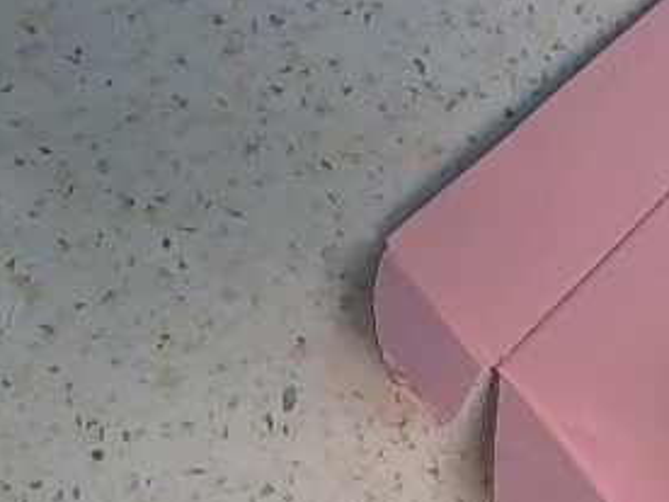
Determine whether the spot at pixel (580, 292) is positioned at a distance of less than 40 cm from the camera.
yes
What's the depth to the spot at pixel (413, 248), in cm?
I'd estimate 22.1 cm.
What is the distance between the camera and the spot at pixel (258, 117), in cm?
Around 21.4 cm.
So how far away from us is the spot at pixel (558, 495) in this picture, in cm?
About 22.0 cm from the camera.
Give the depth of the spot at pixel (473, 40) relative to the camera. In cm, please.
It's 23.9 cm away.
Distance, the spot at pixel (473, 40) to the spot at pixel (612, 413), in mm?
The distance is about 99 mm.
